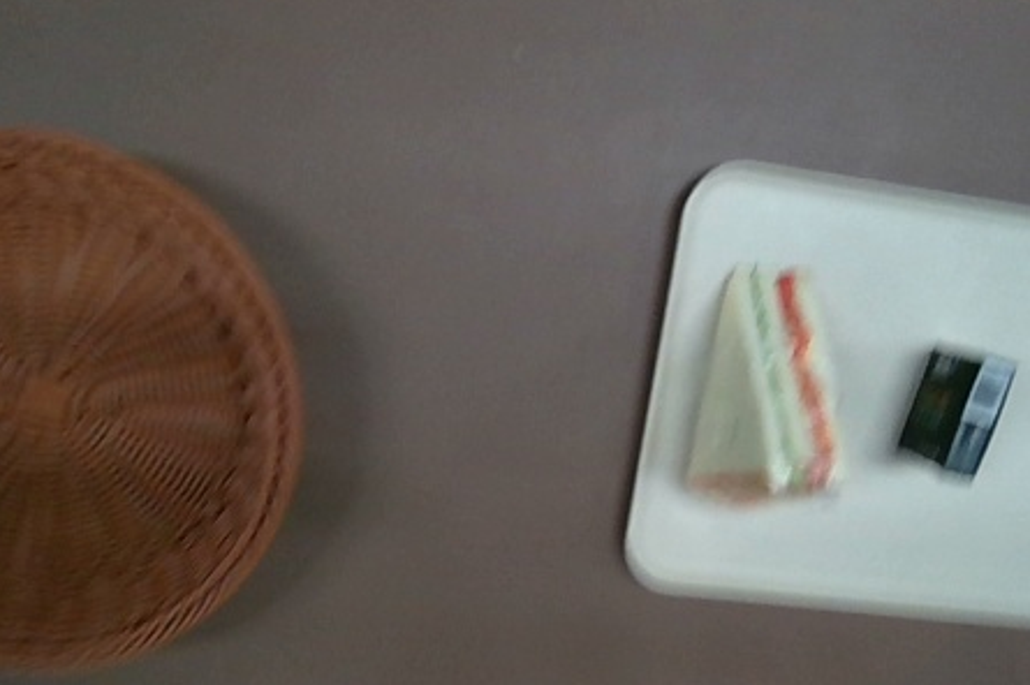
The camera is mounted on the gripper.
Which side of the frame should the arm head for if it wants to touch the dark box @ <964, 389>: left or right? Return JSON.
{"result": "right"}

Would it be wrong to say the round reddish-brown basket @ <31, 399> is in the right half of the picture? Return JSON.
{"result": "yes"}

If the left half of the photo were blacked out, could you still see the dark box @ <964, 389>? Return JSON.
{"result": "yes"}

